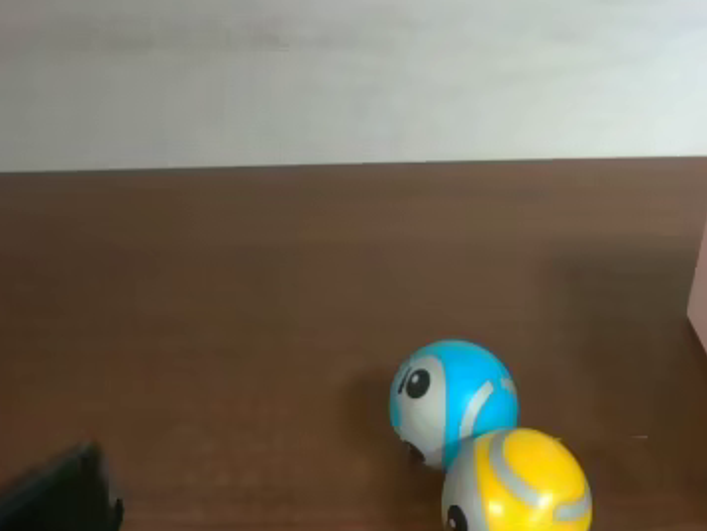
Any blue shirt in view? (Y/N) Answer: N
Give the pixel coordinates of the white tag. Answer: Not in frame
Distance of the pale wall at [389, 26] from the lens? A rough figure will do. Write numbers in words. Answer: Fifty-six centimetres
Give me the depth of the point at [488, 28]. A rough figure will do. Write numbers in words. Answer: Fifty-five centimetres
